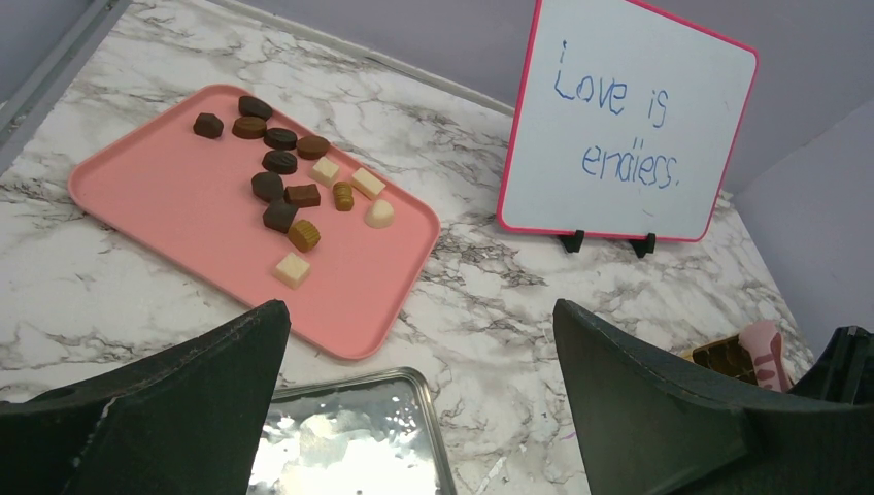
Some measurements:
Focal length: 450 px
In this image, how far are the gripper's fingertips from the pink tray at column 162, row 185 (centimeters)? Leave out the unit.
37.7
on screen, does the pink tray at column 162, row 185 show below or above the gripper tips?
above
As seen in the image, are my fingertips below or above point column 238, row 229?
below
